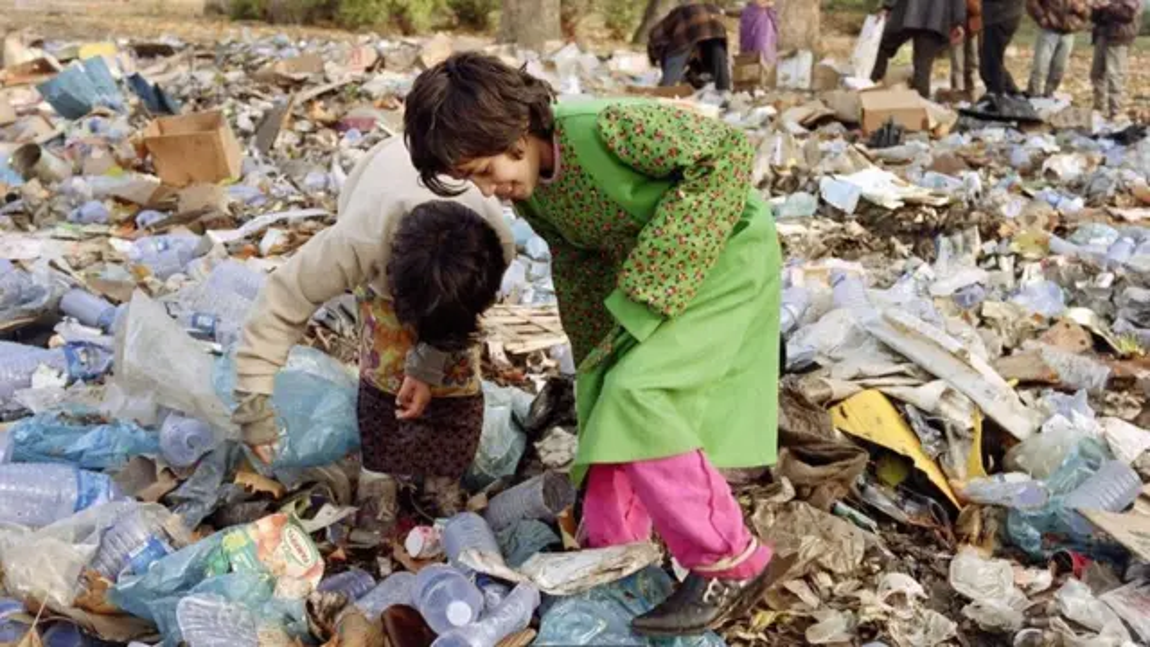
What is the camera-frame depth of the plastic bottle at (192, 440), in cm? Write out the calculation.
Edges: (157, 440), (219, 440)
Real size across the view ≈ 15.4 cm
Size in pixels = 219 - 157 = 62 px
Focal length ≈ 1090 px
Depth = focal length · real size / size in pixels = 1090 · 15.4 / 62 = 270.7 cm
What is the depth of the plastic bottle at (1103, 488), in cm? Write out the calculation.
Edges: (1077, 510), (1129, 464)
Real size across the view ≈ 17.6 cm
Size in pixels = √((1129 - 1077)² + (510 - 464)²) = 69 px
Depth = focal length · real size / size in pixels = 1090 · 17.6 / 69 = 278.0 cm
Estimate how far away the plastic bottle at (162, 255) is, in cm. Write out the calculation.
Edges: (131, 260), (205, 249)
Real size across the view ≈ 31.9 cm
Size in pixels = √((205 - 131)² + (260 - 249)²) = 75 px
Depth = focal length · real size / size in pixels = 1090 · 31.9 / 75 = 463.6 cm
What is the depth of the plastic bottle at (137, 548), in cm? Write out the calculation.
Edges: (91, 568), (160, 523)
Real size across the view ≈ 17.9 cm
Size in pixels = √((160 - 91)² + (568 - 523)²) = 82 px
Depth = focal length · real size / size in pixels = 1090 · 17.9 / 82 = 237.9 cm
